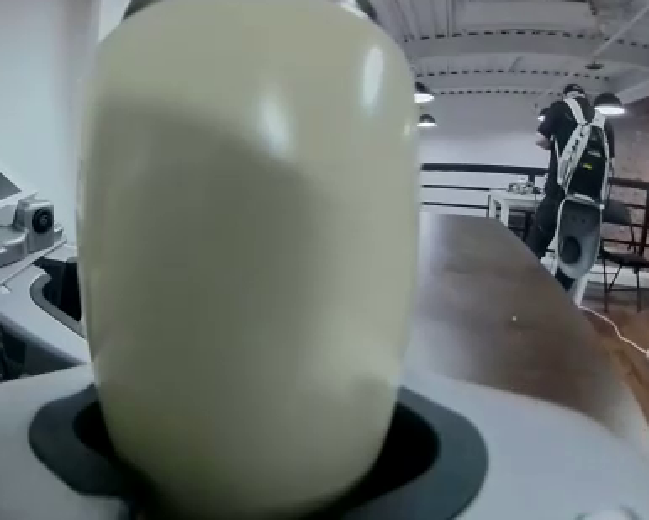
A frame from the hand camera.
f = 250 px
the spot at pixel (360,211) vs the spot at pixel (64,44) farther: The spot at pixel (64,44)
camera-to-spot at pixel (357,224) distance: 63 mm
camera-nearest of the spot at pixel (432,27) and the spot at pixel (382,153): The spot at pixel (382,153)
deeper object, the spot at pixel (427,421) vs the spot at pixel (58,46): The spot at pixel (58,46)
